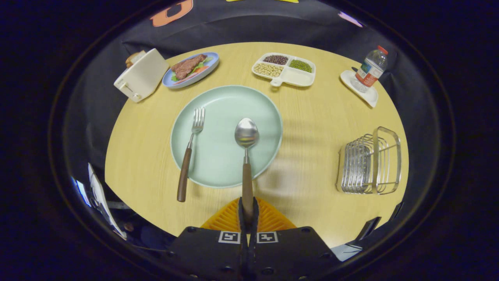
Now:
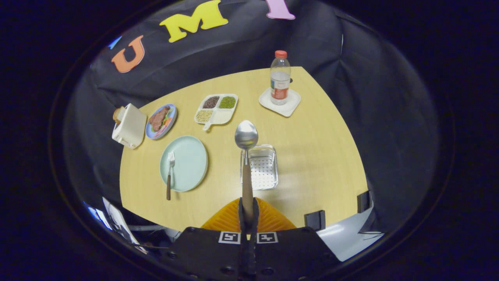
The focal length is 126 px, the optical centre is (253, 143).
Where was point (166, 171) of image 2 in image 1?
[183, 138]
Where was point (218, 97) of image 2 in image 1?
[286, 58]
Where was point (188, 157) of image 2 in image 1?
[234, 122]
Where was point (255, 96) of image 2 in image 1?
[333, 73]
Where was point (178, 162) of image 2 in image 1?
[210, 126]
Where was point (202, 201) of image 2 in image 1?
hidden
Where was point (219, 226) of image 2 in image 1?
on the gripper
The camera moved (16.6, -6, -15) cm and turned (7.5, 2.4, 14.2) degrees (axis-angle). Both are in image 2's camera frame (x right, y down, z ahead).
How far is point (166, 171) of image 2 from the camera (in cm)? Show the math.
In image 1: (183, 138)
Lens distortion: too large to triangulate
Estimated depth ≈ 35.9 cm
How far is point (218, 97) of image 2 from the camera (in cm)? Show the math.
In image 1: (286, 58)
Lens distortion: too large to triangulate
Estimated depth ≈ 48.1 cm
